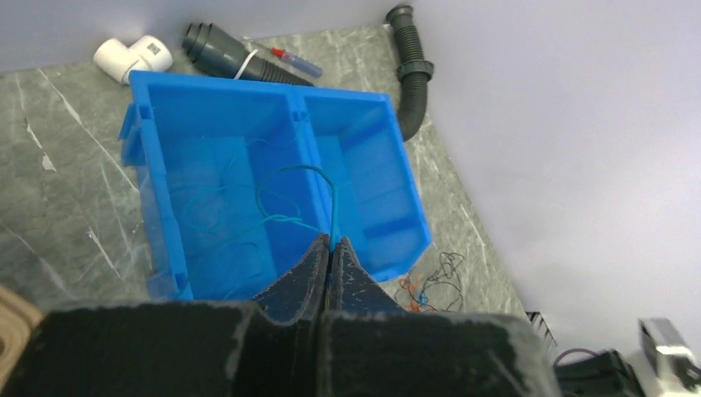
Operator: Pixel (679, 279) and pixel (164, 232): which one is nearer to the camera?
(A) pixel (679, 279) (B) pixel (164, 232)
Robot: B
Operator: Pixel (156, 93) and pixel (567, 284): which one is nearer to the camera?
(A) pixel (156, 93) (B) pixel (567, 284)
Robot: A
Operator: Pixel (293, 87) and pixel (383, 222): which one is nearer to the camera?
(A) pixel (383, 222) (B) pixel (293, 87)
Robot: B
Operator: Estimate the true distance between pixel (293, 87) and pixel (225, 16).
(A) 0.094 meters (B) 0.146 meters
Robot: B
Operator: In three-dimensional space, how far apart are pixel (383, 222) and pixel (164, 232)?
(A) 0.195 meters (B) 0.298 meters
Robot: B
